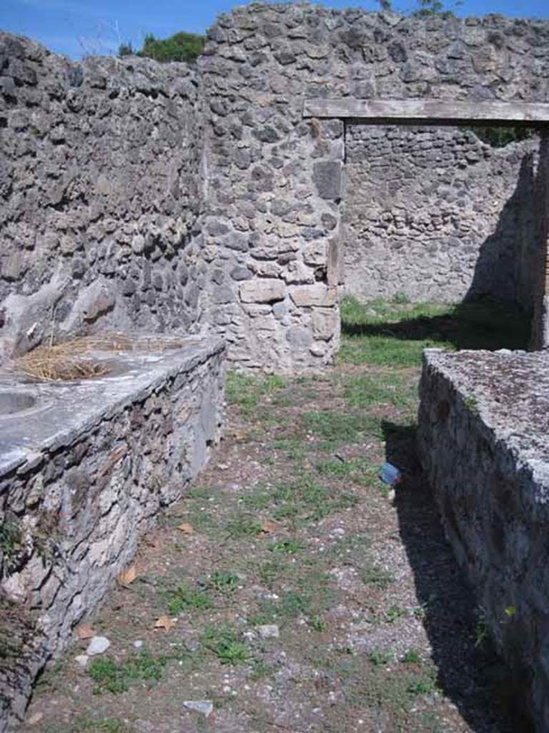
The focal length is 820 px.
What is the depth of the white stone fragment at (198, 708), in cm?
266.6
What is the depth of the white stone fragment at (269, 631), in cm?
315.4
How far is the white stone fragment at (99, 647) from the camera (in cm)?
300.6
